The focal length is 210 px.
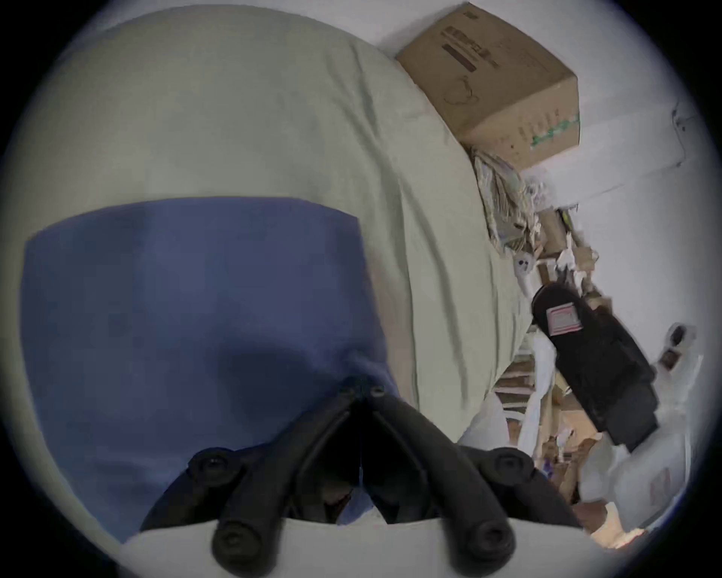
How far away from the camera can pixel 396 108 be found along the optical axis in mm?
302

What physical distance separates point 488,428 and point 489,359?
0.338 feet

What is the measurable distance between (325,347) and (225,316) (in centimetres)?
6.0

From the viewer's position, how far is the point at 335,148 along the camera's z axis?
17.8 cm

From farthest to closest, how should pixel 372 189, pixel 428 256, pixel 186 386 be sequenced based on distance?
1. pixel 428 256
2. pixel 372 189
3. pixel 186 386

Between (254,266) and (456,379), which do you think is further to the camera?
(456,379)

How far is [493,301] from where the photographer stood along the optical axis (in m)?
0.306

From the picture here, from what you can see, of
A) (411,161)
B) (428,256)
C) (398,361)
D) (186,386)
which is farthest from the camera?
(411,161)

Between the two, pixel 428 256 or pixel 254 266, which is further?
pixel 428 256

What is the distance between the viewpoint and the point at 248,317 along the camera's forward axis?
0.104 m

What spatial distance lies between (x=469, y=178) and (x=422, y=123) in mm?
167

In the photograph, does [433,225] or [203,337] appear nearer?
[203,337]

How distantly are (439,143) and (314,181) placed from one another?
36.9 cm

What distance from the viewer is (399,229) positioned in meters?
0.198

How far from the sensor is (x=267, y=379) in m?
0.102

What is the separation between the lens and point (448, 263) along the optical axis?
0.243m

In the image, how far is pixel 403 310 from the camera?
6.92 inches

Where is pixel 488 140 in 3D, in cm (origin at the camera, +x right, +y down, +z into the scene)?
(42.2, -49.5, 51.3)

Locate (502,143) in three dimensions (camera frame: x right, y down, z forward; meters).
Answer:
(0.495, -0.513, 0.521)

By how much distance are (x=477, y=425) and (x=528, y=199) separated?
24.40 inches

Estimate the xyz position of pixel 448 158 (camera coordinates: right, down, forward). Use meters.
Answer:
(0.183, -0.277, 0.371)

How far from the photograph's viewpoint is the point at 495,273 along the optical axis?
1.124 ft

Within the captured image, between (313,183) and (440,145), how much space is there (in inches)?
14.61
